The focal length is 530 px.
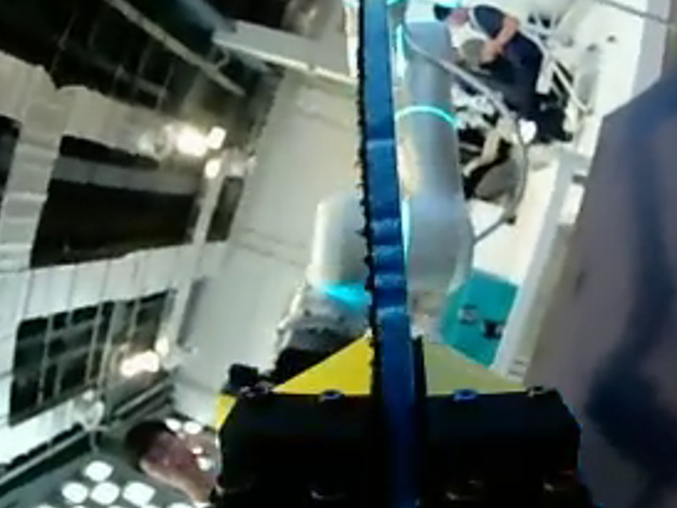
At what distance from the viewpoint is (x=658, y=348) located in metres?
0.550

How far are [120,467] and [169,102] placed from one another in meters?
5.038

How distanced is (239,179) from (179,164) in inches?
35.21

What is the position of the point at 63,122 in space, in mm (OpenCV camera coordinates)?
(-2618, -1084, 4347)

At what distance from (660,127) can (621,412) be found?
1.477 ft

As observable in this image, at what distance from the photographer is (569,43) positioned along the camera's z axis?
3815 mm

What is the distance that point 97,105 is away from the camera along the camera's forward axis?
185.50 inches

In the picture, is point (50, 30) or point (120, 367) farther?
point (120, 367)

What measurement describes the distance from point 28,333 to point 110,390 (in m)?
1.987

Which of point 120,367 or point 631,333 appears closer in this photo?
point 631,333

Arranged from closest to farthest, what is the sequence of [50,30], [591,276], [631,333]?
[631,333], [591,276], [50,30]

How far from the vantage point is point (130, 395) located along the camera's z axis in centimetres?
742.0

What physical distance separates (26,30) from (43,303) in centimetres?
276.0

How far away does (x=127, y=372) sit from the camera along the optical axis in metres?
7.239

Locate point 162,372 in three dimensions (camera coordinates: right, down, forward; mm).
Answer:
(-2677, 1899, 7608)

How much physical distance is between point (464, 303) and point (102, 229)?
5.363 metres

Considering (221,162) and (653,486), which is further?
(221,162)

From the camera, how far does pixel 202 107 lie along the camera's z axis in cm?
664.2

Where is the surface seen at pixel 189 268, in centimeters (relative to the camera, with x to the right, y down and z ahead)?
(-211.9, 27.1, 732.8)

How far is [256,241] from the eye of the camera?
23.708 ft

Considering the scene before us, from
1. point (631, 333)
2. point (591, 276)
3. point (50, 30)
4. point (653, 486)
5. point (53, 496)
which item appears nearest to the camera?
point (653, 486)

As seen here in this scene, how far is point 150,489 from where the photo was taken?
649.0cm

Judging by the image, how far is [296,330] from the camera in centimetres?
47.7
